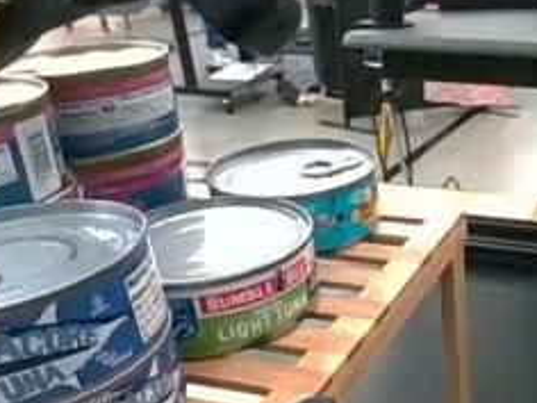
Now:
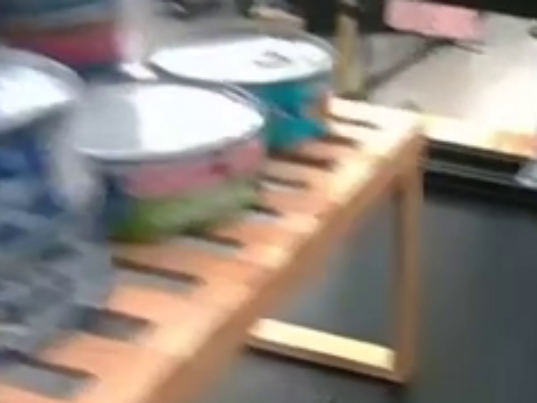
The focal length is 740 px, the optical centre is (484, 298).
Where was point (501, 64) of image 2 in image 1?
[536, 126]
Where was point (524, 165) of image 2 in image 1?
out of view
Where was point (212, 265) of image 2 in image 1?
[278, 375]
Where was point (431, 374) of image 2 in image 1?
out of view
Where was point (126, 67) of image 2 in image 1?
[189, 188]
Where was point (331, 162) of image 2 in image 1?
[379, 262]
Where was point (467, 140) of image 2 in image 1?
[507, 213]
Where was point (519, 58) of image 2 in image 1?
out of view
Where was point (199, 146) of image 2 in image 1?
[259, 267]
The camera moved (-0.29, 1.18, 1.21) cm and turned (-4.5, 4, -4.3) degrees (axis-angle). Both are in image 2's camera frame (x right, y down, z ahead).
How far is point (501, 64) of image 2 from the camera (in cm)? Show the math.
Match in image 1: (536, 126)
Lens distortion: small
Without the rotation = (536, 126) rotated by (4.5, -4, 4.3) degrees = (500, 67)
Shift in y = 67 - 64 = 3 px, too small to triangulate
Depth ≈ 366.2 cm
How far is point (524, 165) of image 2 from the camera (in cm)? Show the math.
Match in image 1: out of view, so can't triangulate
Depth ≈ 73.0 cm
